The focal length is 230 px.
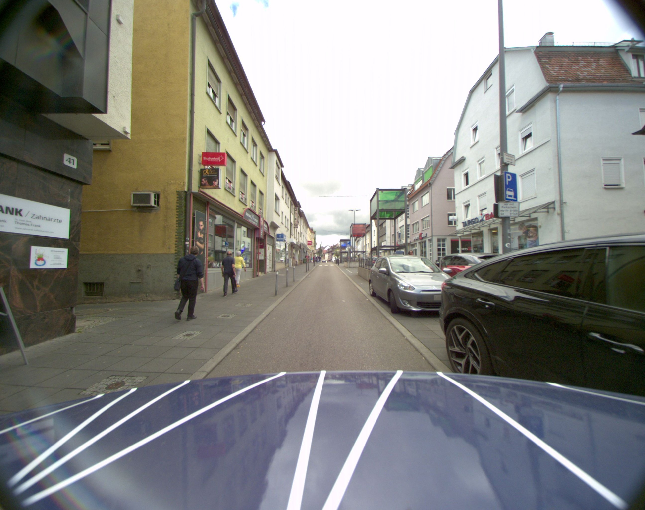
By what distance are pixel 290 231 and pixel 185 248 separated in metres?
21.9

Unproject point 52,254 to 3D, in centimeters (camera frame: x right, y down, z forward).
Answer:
(-466, -5, 390)

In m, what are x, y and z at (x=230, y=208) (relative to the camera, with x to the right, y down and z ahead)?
(-4.48, -2.34, 10.87)

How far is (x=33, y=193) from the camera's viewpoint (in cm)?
364

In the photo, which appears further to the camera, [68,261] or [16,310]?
[68,261]

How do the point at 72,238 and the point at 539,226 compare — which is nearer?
the point at 72,238

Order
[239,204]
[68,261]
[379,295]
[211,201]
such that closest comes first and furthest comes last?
[68,261]
[379,295]
[211,201]
[239,204]

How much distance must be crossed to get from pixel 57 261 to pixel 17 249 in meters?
0.56

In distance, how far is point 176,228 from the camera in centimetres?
719

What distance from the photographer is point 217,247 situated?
47486 millimetres

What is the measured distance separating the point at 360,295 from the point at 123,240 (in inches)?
332

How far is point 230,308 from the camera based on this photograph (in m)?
7.13

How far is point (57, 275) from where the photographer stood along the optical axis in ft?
13.0

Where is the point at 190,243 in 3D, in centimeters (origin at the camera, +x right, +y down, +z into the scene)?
(-452, -46, 770)

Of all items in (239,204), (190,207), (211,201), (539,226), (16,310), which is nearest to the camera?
(16,310)

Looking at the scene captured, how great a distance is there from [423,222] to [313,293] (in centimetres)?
2465

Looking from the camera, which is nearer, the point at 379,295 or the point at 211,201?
the point at 379,295

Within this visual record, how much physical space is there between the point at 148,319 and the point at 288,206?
899 inches

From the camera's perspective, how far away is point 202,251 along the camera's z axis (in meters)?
8.51

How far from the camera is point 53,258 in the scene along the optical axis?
389 cm

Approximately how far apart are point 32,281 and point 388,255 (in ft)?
155

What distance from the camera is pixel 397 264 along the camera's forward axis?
22.0 feet

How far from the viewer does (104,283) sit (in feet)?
23.7
